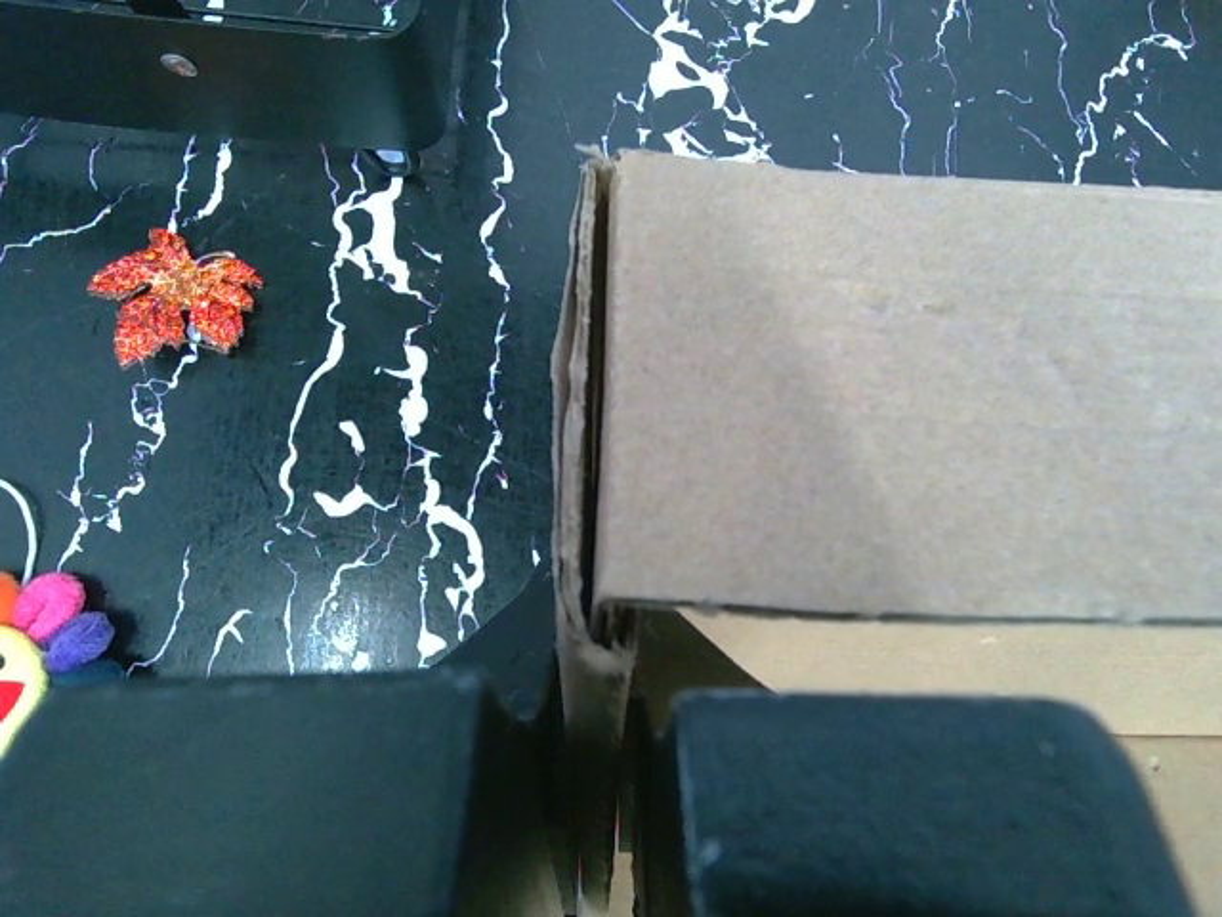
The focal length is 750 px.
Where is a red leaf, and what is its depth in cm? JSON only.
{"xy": [159, 281], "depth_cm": 22.0}
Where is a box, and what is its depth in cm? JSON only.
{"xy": [888, 428], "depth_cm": 7.4}
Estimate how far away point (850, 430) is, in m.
0.074
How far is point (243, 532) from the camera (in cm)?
22.0
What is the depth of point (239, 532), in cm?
22.0
